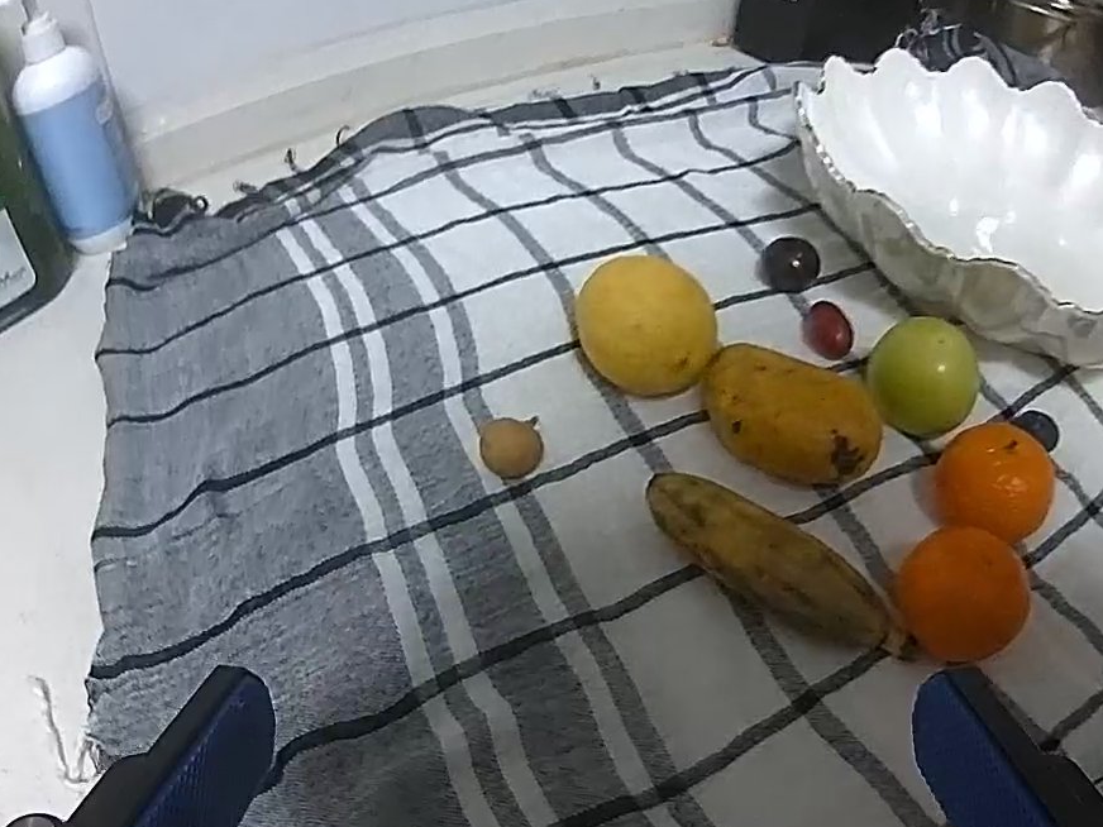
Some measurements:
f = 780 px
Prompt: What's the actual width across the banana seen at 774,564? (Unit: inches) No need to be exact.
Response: about 1 in

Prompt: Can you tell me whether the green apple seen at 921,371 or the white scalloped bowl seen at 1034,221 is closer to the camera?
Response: the green apple

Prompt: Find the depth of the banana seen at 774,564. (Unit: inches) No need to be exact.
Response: about 9 in

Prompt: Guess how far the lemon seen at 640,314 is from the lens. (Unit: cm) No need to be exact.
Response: about 29 cm

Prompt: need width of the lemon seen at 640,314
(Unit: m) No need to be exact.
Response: about 0.05 m

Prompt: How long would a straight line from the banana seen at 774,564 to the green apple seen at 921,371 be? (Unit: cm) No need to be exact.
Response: about 11 cm

